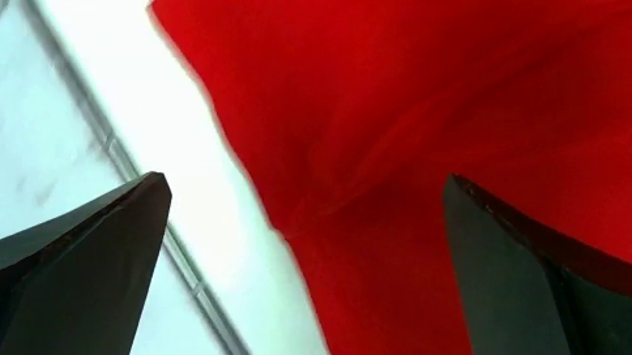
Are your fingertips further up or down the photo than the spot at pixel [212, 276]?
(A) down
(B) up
(B) up
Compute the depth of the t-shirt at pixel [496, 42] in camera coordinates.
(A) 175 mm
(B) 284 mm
(A) 175 mm
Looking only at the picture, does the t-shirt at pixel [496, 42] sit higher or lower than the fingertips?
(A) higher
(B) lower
(A) higher
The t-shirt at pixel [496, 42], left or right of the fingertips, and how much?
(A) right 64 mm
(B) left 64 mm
(A) right 64 mm
